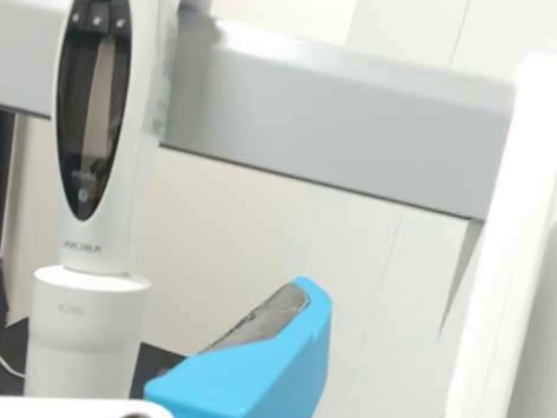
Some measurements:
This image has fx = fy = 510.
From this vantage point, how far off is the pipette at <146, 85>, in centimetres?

roughly 16.4 centimetres

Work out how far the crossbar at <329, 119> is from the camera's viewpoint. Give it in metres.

roughly 0.184 metres

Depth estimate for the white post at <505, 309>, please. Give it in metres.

roughly 0.169 metres

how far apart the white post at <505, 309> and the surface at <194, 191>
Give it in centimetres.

roughly 91.3 centimetres

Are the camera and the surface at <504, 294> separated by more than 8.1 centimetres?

yes

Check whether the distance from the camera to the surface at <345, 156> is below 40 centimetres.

yes

